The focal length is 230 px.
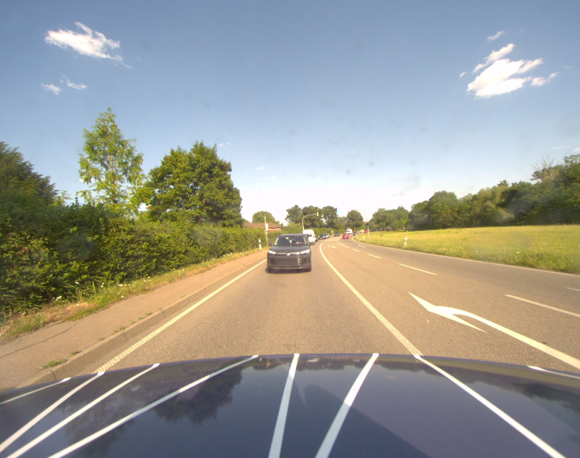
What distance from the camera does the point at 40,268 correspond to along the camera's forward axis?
484cm

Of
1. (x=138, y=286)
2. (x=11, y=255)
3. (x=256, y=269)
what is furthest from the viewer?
(x=256, y=269)

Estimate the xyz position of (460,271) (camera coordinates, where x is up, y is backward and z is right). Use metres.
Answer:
(-1.69, -9.05, 6.81)

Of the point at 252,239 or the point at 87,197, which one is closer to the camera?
the point at 87,197

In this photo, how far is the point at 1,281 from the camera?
4.29m

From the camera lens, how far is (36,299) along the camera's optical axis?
16.3 ft

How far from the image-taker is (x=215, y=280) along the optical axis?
8.29m

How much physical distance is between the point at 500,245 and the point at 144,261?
21.0m

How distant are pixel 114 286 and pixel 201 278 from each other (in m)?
3.17

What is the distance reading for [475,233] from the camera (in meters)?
26.3

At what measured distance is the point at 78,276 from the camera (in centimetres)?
560

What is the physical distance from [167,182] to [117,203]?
22.0ft

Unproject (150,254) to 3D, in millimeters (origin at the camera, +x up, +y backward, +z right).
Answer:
(-831, -7655, -4487)

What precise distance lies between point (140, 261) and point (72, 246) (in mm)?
2190

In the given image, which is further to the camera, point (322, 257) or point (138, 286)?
point (322, 257)

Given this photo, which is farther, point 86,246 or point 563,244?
point 563,244

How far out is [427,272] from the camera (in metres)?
9.15

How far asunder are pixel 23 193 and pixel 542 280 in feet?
67.0

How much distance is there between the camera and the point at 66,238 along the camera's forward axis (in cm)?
509

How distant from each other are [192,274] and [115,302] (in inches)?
176

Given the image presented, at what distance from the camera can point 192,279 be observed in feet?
28.8

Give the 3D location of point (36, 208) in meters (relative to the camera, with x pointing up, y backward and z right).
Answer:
(0.50, -5.99, -6.22)

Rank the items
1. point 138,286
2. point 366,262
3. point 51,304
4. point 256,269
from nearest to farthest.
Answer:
point 51,304
point 138,286
point 256,269
point 366,262
